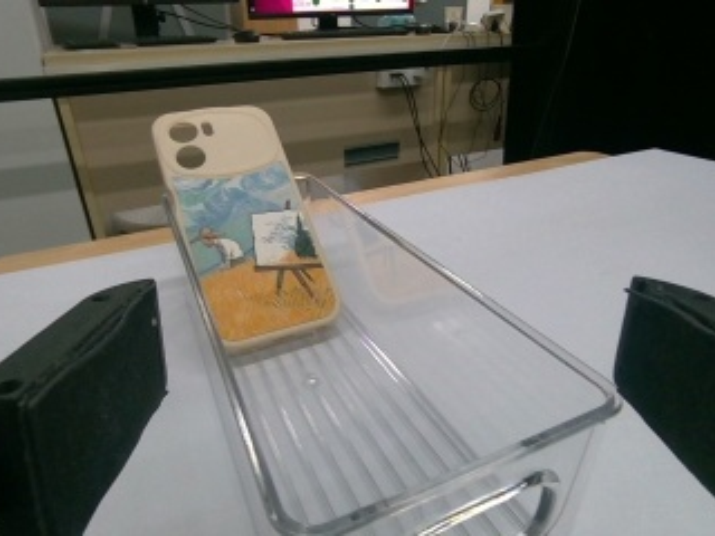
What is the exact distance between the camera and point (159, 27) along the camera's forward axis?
1727 mm

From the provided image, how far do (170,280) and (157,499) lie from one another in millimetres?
193

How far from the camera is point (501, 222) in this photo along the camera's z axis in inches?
17.51

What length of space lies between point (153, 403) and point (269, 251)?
0.675ft

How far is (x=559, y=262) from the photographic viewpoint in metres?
0.37

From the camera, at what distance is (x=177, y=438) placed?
21.7 cm

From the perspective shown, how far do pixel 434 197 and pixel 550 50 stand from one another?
3.899 feet

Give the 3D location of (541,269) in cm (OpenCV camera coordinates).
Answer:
(13.6, 0.1, 36.4)

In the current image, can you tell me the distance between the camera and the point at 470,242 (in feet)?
1.33

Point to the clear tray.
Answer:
(488,336)

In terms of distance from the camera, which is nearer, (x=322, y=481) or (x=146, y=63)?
(x=322, y=481)

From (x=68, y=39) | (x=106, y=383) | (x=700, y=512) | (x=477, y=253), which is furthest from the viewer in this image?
(x=68, y=39)

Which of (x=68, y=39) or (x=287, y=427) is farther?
(x=68, y=39)

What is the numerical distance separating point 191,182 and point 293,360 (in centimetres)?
12.7

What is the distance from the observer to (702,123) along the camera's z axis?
125.8 centimetres

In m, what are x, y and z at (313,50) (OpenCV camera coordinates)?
(-0.128, -0.638, 1.412)

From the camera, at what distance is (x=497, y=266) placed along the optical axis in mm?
367

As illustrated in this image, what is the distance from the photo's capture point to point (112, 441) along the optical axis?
0.241 feet
